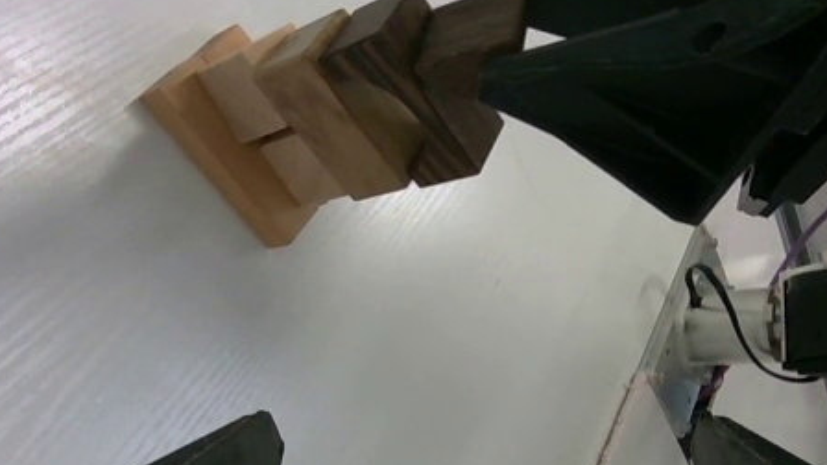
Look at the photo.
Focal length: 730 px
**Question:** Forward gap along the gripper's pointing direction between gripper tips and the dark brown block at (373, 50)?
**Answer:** about 136 millimetres

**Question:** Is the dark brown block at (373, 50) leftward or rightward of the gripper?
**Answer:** left

